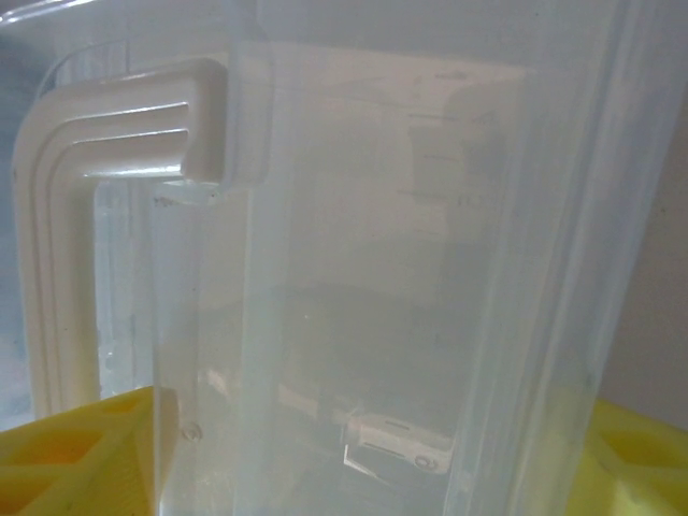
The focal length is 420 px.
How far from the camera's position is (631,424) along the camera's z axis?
0.234ft

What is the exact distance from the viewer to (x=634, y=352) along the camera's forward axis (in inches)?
6.41

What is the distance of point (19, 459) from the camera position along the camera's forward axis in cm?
6.3

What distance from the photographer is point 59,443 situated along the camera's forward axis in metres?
0.07

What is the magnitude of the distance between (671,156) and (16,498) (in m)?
0.20

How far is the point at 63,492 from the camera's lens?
0.190ft

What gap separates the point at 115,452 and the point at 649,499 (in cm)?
7.9

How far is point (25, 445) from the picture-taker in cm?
6.5

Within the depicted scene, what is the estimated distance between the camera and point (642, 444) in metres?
0.07

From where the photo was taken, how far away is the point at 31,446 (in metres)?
0.07

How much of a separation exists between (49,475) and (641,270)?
0.18 meters

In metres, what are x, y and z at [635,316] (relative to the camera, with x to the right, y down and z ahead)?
(0.113, 0.022, 0.160)

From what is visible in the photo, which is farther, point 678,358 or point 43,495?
point 678,358

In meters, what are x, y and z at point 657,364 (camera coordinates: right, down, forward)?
(0.121, 0.041, 0.161)
